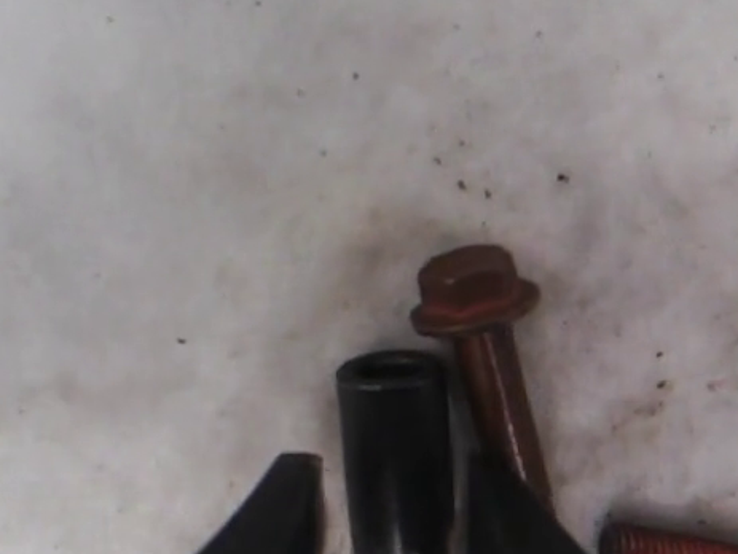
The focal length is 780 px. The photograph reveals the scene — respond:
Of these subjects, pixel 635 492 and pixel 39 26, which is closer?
pixel 39 26

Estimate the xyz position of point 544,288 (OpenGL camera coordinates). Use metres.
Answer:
(0.030, -0.002, -0.132)

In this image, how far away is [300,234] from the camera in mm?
128

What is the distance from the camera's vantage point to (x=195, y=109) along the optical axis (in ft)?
0.402

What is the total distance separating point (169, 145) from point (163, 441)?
1.95 inches

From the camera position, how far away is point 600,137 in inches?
5.01

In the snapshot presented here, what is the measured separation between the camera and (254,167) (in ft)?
0.410

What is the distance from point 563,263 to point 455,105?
32mm

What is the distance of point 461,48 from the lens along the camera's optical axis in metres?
0.123

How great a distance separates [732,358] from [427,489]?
2.32 inches

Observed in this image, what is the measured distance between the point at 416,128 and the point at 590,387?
0.177 feet

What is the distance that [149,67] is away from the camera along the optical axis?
0.121 m

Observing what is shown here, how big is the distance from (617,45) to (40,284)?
0.099m

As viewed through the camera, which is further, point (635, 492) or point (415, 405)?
point (635, 492)

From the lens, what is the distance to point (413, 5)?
0.121 metres

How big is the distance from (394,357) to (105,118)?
5.9cm

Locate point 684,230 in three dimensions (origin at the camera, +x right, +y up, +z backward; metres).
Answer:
(0.053, 0.008, -0.131)

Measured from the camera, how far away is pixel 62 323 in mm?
128

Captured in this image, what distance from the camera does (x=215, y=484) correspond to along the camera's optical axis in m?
0.136

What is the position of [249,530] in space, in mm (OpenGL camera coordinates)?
(-13, -29, -89)
